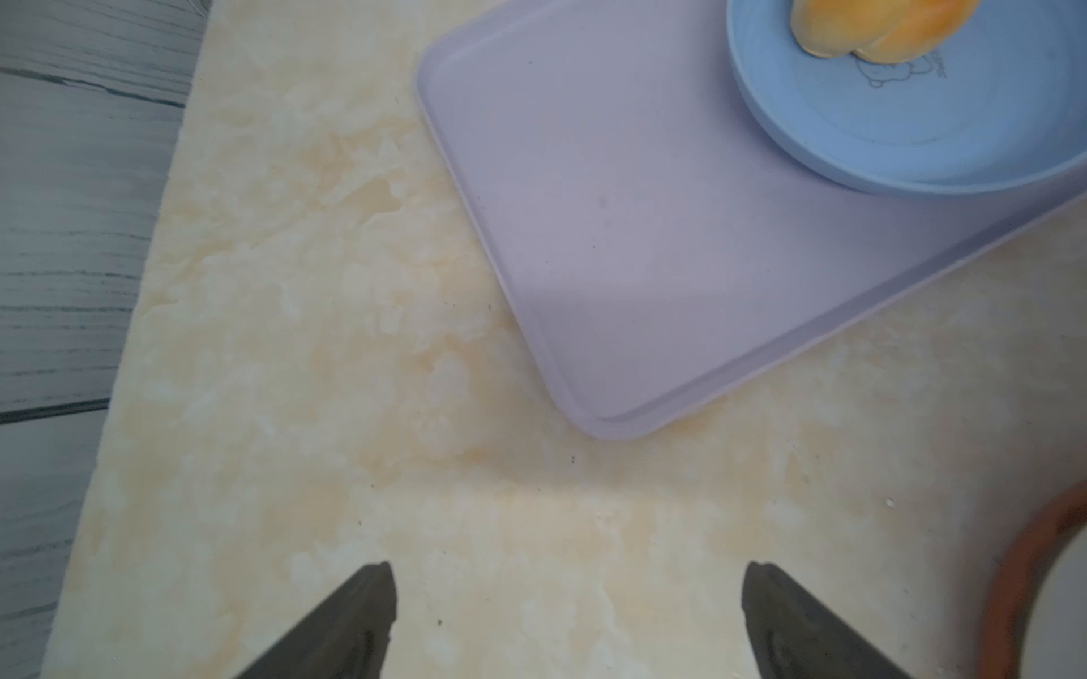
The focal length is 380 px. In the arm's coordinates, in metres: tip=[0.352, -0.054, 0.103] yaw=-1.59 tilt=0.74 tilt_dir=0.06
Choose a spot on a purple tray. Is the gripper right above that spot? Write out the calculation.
Purple tray: pixel (617, 236)
Going straight down, the gripper lands at: (568, 520)
Error right in the picture: about 0.029 m
Error up in the picture: about 0.136 m
Picture right, in the arm's axes = (cos(yaw), sin(yaw)) = (cos(-1.59), sin(-1.59)) = (-0.019, -1.000)
Picture up, in the arm's axes = (-sin(yaw), cos(yaw)) = (1.000, -0.019)
Move = error right * picture right + error up * picture up = 0.029 * (-0.019, -1.000) + 0.136 * (1.000, -0.019) = (0.135, -0.032) m
Target = tip + move = (0.352, -0.054) + (0.135, -0.032) = (0.487, -0.086) m
Length of the move = sqrt(0.135^2 + (-0.032)^2) = 0.139 m
Lined up (within 0.02 m)? 0.139 >= 0.02, so no
